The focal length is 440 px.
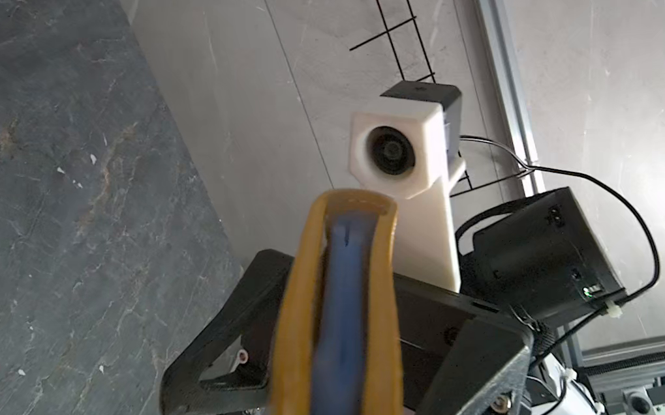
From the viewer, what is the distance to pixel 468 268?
0.258m

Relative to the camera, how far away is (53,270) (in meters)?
0.408

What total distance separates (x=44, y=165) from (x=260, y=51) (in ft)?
1.116

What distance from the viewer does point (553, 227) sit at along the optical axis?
0.733 feet

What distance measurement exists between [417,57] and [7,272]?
0.528 metres

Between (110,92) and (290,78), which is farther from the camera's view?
(290,78)

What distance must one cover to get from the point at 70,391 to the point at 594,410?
0.476 meters

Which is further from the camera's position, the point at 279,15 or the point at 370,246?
the point at 279,15

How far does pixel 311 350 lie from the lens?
0.282 ft

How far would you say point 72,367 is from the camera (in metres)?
0.403

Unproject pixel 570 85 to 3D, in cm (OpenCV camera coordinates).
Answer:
(33.6, -16.2, 60.6)

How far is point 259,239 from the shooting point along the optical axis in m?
0.780

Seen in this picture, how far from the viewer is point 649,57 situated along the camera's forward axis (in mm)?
581

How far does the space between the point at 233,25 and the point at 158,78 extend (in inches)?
5.94

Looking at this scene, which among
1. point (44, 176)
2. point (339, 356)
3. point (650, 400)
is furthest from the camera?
point (650, 400)

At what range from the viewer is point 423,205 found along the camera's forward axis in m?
0.174

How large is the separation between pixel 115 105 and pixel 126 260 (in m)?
0.183

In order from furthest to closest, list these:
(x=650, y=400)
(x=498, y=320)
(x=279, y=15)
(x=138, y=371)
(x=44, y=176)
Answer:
(x=650, y=400) → (x=279, y=15) → (x=138, y=371) → (x=44, y=176) → (x=498, y=320)

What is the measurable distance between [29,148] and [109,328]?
181 millimetres

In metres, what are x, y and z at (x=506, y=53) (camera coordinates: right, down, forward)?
(0.235, -0.196, 0.580)

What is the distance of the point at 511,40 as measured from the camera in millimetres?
574

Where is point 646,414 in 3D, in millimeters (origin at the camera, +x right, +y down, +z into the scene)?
(532, 327, 748)
